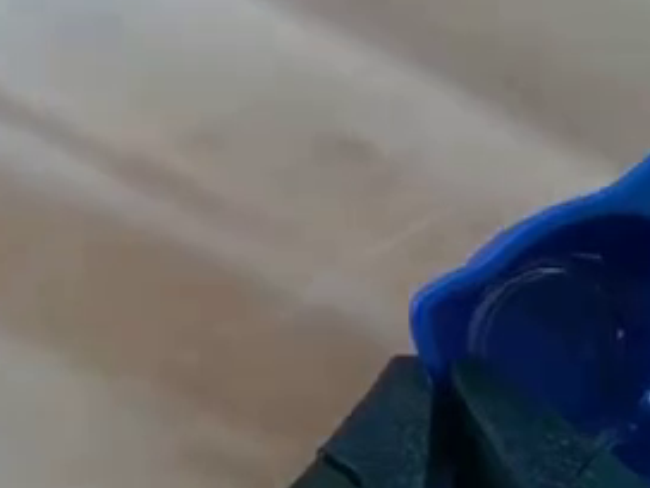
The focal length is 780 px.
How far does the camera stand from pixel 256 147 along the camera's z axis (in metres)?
0.173

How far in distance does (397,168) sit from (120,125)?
0.061 meters

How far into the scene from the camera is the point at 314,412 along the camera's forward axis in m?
0.185

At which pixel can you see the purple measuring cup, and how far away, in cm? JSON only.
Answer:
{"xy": [615, 340], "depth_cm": 13.0}

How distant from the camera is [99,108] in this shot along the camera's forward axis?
170mm

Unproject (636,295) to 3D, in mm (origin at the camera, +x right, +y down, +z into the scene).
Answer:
(53, 9, 128)

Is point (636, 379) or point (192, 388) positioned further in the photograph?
point (192, 388)

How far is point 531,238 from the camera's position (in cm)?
11.4

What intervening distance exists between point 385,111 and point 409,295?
0.043 meters

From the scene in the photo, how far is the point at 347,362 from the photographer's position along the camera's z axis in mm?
183

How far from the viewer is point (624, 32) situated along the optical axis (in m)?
0.172

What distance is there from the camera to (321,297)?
0.590 feet

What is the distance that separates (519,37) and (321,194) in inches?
2.22

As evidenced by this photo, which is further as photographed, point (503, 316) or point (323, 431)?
point (323, 431)

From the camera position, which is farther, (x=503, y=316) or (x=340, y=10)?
(x=340, y=10)

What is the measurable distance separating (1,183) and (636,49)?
5.68 inches

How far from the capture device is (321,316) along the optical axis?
0.181 metres

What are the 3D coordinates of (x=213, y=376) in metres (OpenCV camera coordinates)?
(-0.026, 0.031, 0.182)
